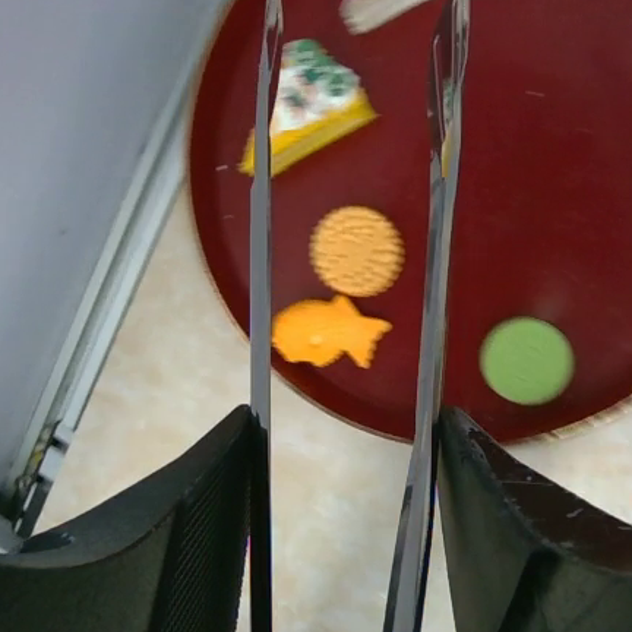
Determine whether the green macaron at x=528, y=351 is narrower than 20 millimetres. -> No.
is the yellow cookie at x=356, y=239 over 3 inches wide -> No.
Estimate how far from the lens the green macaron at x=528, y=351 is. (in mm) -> Roughly 330 millimetres.
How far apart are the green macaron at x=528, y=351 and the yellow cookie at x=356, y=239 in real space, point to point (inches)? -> Roughly 4.3 inches.
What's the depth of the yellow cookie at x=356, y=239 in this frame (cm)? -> Roughly 34.2 centimetres.
